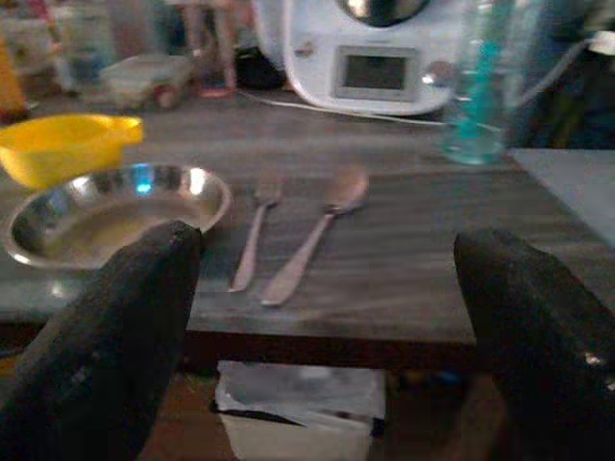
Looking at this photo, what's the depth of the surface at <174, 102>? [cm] 62.1 cm
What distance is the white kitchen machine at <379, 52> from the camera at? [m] 0.574 m
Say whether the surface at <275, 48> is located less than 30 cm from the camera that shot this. No
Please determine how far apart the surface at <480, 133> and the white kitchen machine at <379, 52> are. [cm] 22.6 cm
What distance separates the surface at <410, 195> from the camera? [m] 0.377 m
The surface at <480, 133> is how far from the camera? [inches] 17.0 in
